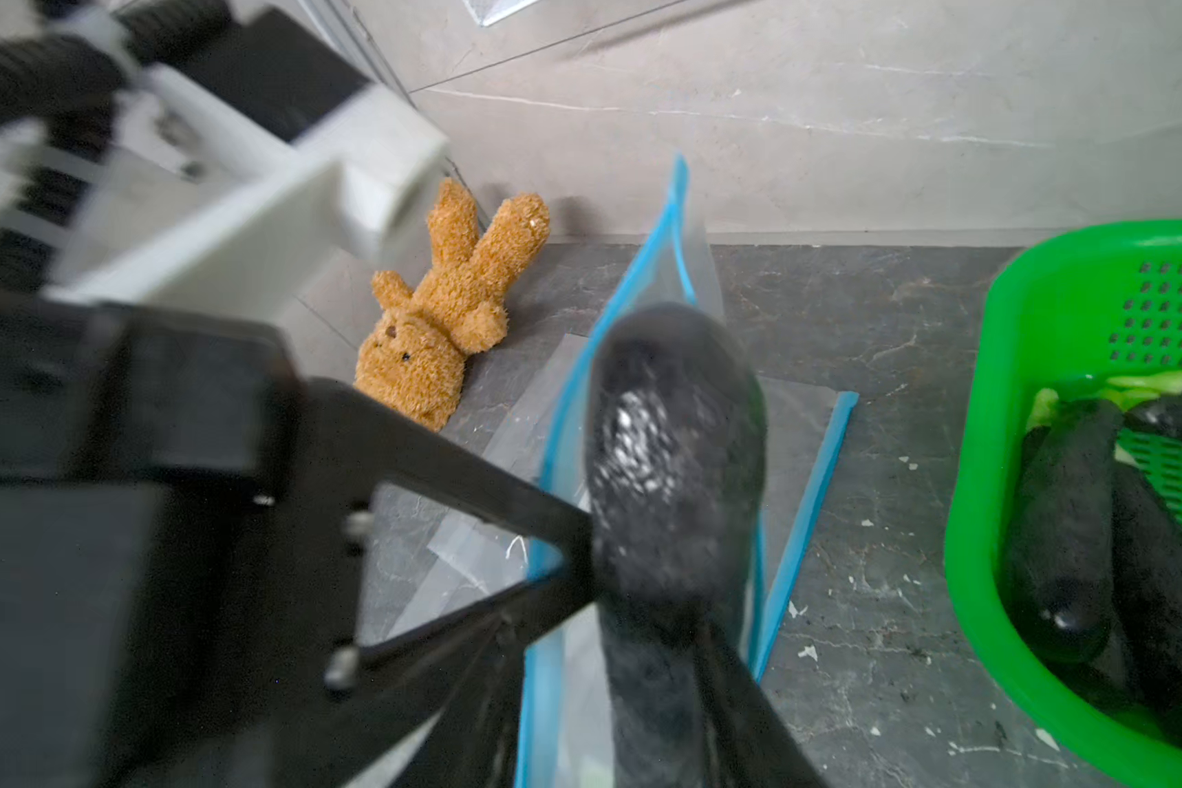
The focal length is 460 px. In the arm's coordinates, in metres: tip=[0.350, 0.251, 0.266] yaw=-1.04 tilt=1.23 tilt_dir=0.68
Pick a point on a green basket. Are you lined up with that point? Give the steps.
Green basket: at (1126, 299)
Going straight down, the gripper lands at: (616, 639)
Error right in the picture ≈ 0.252 m
Error up in the picture ≈ 0.191 m
Picture right, in the arm's axes = (cos(yaw), sin(yaw)) = (cos(-1.04), sin(-1.04)) = (0.506, -0.862)
Picture up, in the arm's axes = (-sin(yaw), cos(yaw)) = (0.862, 0.506)
Move = error right * picture right + error up * picture up = 0.252 * (0.506, -0.862) + 0.191 * (0.862, 0.506) = (0.292, -0.121) m
New position = tip + move = (0.350, 0.251) + (0.292, -0.121) = (0.642, 0.130) m
Distance to move = sqrt(0.292^2 + (-0.121)^2) = 0.316 m
Lined up (within 0.02 m)? 0.316 >= 0.02, so no
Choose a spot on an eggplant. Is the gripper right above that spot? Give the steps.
Eggplant: at (1057, 537)
Going straight down, the gripper lands at: (616, 639)
Error right in the picture ≈ 0.154 m
Error up in the picture ≈ 0.070 m
Picture right, in the arm's axes = (cos(yaw), sin(yaw)) = (cos(-1.04), sin(-1.04)) = (0.506, -0.862)
Picture up, in the arm's axes = (-sin(yaw), cos(yaw)) = (0.862, 0.506)
Move = error right * picture right + error up * picture up = 0.154 * (0.506, -0.862) + 0.070 * (0.862, 0.506) = (0.138, -0.097) m
New position = tip + move = (0.350, 0.251) + (0.138, -0.097) = (0.488, 0.154) m
Distance to move = sqrt(0.138^2 + (-0.097)^2) = 0.169 m
Lined up (within 0.02 m)? 0.169 >= 0.02, so no
